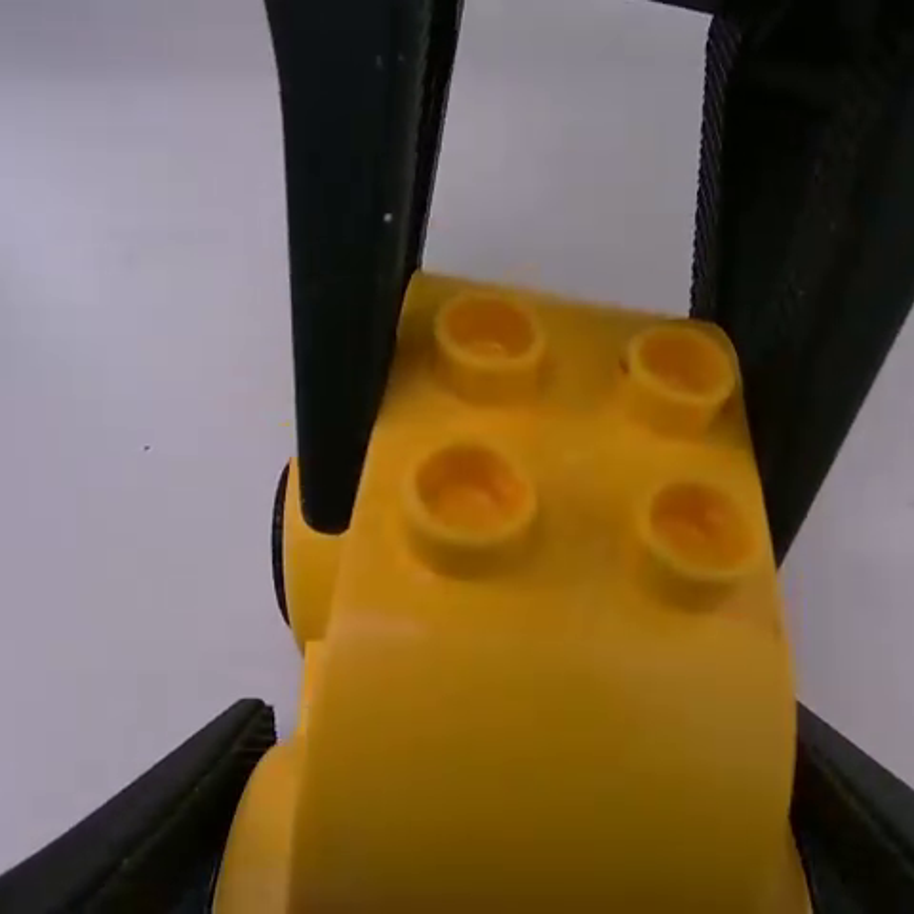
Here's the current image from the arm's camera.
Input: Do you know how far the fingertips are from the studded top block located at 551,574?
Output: 5.0cm.
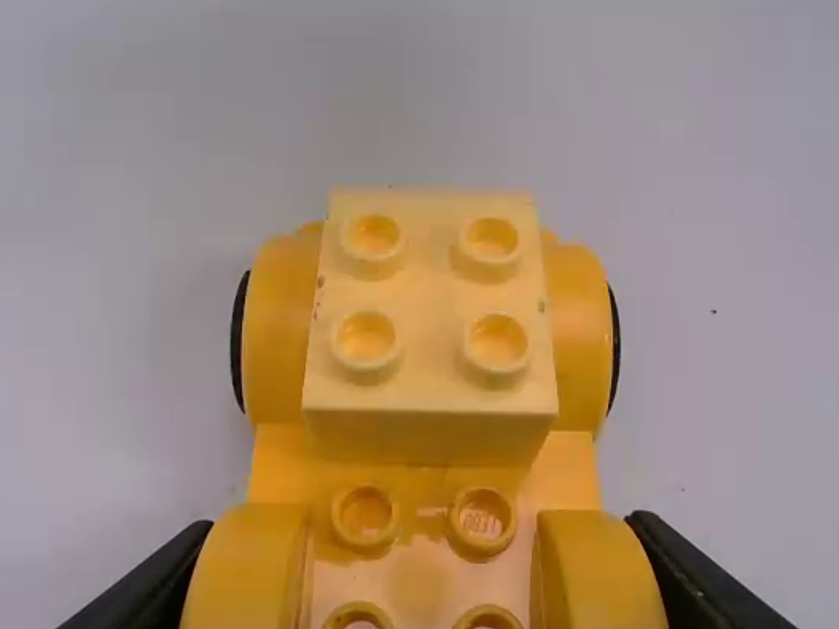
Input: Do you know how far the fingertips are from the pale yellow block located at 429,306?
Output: 3.9cm.
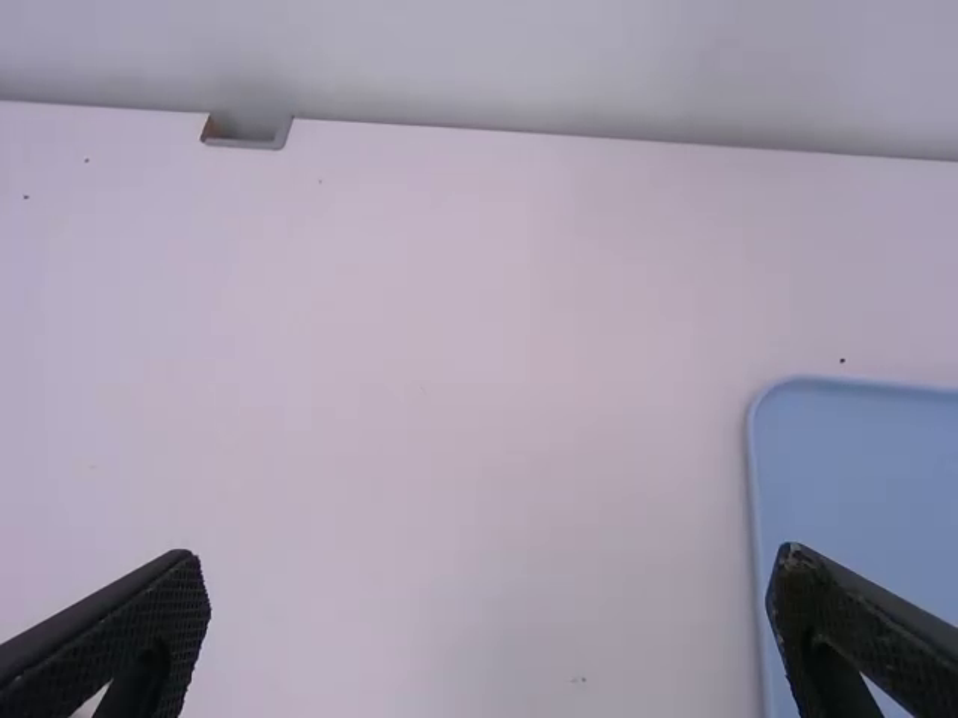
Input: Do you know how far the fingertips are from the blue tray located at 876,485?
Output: 31.0cm.
